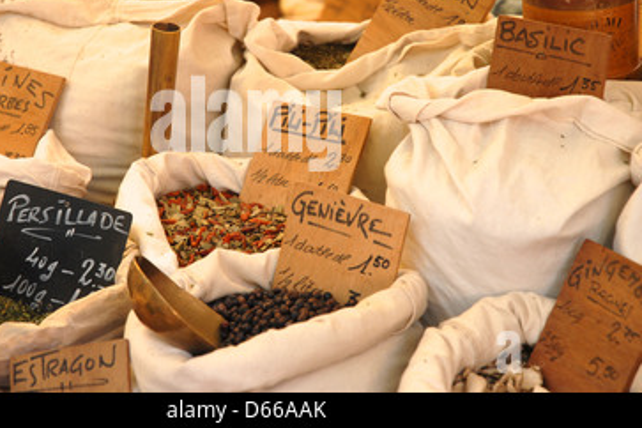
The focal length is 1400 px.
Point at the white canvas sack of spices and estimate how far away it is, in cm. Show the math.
Location: (287, 349)
Edges: (131, 345), (421, 331)
Size in pixels = sqrt((421 - 131)^2 + (345 - 331)^2) = 290 px
Physical size: about 23.3 cm
Distance = focal length * physical size / size in pixels = 1400 * 23.3 / 290 = 112.5 cm
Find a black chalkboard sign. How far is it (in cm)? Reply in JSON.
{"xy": [52, 246], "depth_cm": 128.5}
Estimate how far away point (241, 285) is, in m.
1.229
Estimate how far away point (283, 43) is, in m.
1.512
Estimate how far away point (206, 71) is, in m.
1.469
